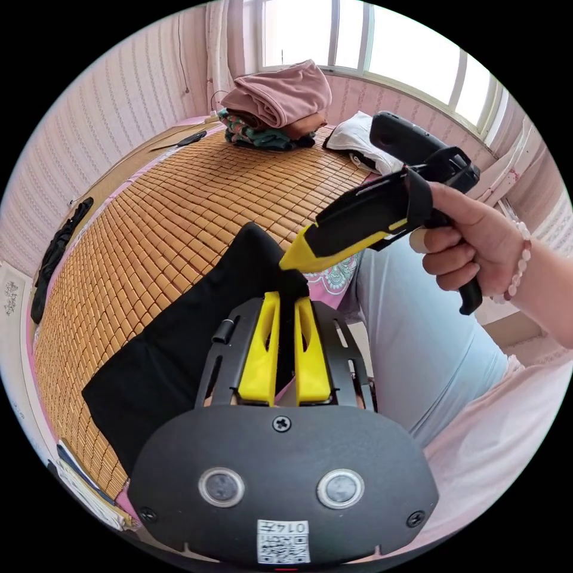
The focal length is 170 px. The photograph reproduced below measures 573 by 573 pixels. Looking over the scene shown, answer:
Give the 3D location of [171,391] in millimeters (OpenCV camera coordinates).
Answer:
(-209, 178, 224)

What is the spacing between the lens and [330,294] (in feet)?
1.14

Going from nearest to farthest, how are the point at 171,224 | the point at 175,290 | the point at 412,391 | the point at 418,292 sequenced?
1. the point at 412,391
2. the point at 418,292
3. the point at 175,290
4. the point at 171,224

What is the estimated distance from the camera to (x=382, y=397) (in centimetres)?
23.6

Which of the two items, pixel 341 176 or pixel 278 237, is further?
pixel 341 176

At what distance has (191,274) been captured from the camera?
328 millimetres

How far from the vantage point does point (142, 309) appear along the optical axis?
0.29 m

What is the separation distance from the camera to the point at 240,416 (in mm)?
47

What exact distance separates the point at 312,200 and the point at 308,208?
37 millimetres

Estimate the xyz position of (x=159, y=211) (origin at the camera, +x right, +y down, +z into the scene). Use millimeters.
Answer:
(-433, -267, 424)

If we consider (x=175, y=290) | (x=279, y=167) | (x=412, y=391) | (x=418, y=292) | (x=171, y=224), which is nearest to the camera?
(x=412, y=391)

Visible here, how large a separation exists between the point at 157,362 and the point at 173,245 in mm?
280

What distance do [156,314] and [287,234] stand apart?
34.0 centimetres

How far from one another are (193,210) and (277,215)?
25.3cm

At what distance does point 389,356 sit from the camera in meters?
0.25

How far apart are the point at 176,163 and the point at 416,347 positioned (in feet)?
3.55

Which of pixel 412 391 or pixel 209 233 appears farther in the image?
pixel 209 233

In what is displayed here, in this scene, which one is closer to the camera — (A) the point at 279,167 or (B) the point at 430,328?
(B) the point at 430,328

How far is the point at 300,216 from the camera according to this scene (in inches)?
15.33

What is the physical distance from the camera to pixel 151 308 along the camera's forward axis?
0.30 m

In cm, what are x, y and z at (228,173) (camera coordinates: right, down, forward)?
(-21.2, -41.6, 48.4)

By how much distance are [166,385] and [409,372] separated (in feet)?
1.34

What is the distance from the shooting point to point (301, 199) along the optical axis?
416 millimetres
